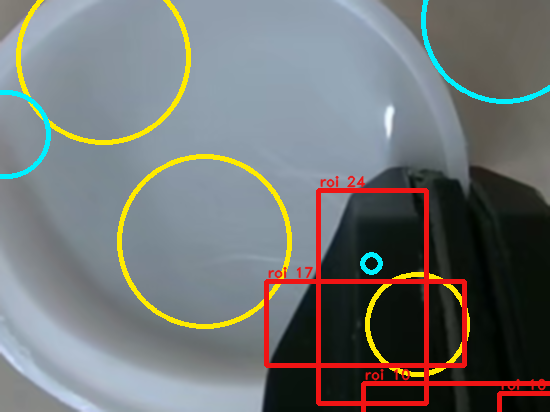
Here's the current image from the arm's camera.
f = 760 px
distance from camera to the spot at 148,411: 0.111 meters
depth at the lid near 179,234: 0.105 meters
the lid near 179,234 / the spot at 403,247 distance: 0.040 meters
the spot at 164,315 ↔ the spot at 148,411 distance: 0.013 meters
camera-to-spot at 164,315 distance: 0.109 meters
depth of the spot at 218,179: 0.101 meters
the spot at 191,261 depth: 0.107 meters
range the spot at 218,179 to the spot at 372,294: 0.039 meters
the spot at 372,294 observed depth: 0.067 meters
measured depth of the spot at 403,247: 0.074 meters
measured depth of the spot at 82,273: 0.104 meters
